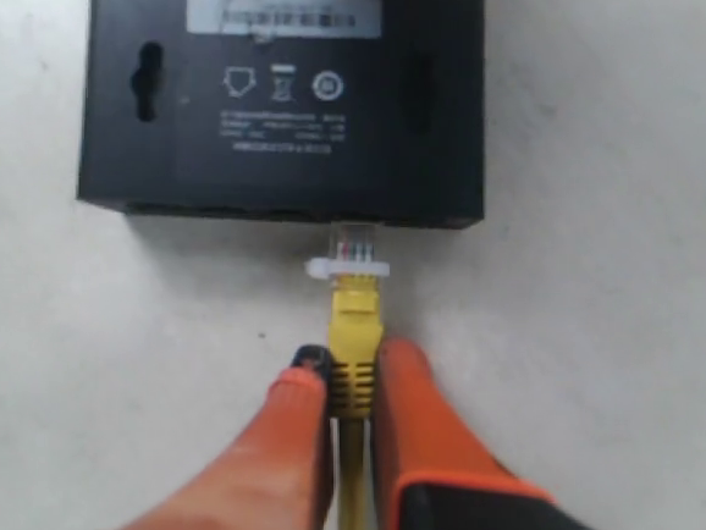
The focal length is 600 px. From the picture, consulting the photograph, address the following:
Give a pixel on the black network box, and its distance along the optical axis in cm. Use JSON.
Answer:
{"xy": [281, 144], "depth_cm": 12.0}

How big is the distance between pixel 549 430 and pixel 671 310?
1.58 inches

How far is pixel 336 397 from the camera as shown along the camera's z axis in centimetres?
11.8

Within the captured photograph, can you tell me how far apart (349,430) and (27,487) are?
80mm

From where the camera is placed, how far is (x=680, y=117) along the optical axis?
14.4cm

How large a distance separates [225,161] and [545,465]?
0.324ft

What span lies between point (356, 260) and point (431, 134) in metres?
0.03

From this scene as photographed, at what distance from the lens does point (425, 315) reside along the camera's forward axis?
143 mm

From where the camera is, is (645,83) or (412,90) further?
(645,83)

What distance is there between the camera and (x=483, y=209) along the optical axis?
0.12 metres

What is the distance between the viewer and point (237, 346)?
143mm

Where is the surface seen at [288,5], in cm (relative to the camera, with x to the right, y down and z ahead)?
(-1.3, -5.3, 12.1)

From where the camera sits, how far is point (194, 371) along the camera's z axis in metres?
0.14

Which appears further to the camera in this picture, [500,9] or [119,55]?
[500,9]

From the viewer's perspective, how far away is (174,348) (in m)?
0.14

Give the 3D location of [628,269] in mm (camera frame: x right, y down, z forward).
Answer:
(65, 1, 143)

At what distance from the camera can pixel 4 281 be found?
0.14 meters
